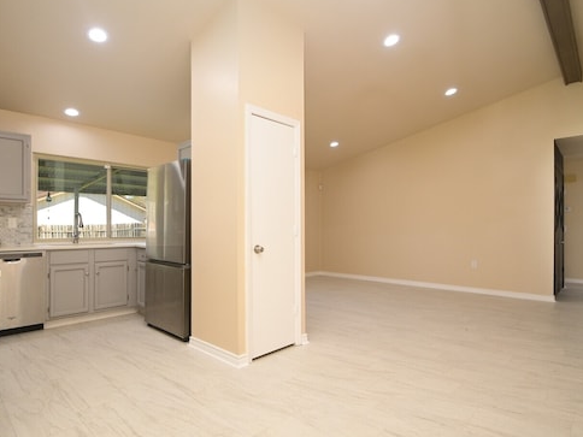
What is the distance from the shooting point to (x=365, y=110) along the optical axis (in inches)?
207

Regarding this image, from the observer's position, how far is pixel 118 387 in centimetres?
222

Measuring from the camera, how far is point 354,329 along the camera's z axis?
3.72 m

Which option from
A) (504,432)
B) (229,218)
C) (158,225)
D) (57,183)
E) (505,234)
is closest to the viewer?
(504,432)

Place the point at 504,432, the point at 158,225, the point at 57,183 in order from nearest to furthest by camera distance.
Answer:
the point at 504,432, the point at 158,225, the point at 57,183

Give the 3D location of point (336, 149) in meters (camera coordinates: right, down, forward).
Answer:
(0.89, -1.40, 6.89)

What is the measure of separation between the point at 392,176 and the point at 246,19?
4.91 metres

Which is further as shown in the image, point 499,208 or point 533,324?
point 499,208

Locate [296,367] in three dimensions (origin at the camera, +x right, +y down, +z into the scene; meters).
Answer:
(0.03, 1.20, 2.64)

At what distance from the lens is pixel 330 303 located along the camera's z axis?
16.3 feet

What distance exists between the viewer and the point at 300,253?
3210 millimetres

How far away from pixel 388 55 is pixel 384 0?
0.91 m

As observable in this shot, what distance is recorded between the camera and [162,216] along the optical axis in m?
3.43

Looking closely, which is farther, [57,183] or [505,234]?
[505,234]

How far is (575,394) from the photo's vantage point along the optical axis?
7.79ft

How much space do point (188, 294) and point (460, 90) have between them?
4812 millimetres

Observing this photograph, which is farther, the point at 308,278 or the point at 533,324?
the point at 308,278

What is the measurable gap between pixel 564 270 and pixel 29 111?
30.8ft

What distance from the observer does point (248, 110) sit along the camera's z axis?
2721 millimetres

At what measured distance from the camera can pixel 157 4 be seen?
2.62 m

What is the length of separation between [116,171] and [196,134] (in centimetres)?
254

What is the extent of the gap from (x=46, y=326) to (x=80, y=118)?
266 cm

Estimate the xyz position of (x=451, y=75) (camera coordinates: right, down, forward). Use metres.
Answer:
(2.10, -1.91, 4.63)
